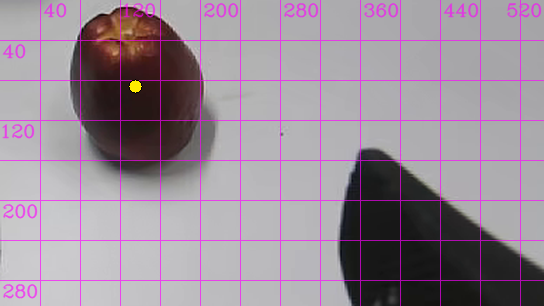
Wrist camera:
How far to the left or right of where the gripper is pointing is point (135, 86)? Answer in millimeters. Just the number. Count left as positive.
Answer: 15
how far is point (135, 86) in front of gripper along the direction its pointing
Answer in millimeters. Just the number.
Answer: 206
